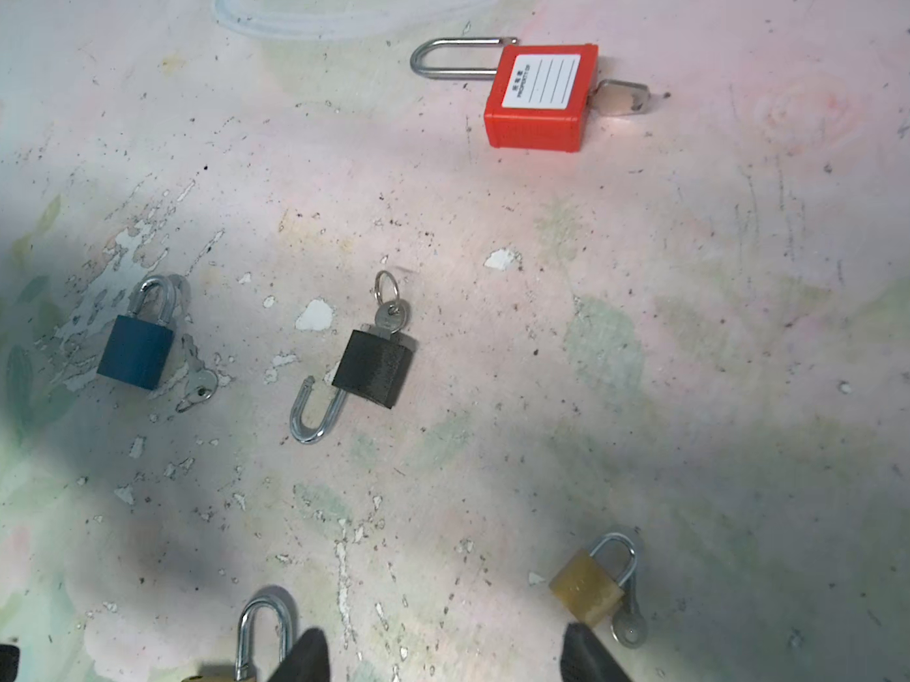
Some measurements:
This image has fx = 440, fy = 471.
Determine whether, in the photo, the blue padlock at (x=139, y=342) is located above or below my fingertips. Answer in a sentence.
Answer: In the photo, the blue padlock at (x=139, y=342) is above the fingertips.
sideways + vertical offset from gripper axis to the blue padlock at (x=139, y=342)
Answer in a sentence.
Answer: That's 16.8 cm to the left and 0.1 cm up.
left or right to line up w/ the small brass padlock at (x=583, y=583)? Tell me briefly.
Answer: Hmm, right.
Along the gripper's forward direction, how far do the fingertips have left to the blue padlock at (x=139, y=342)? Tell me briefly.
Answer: 17.6 cm or so.
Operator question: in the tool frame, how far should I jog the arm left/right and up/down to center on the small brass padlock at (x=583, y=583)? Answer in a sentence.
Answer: To line the gripper up with the small brass padlock at (x=583, y=583) in its own frame, it should move 5.6 cm to the right and 4.7 cm down.
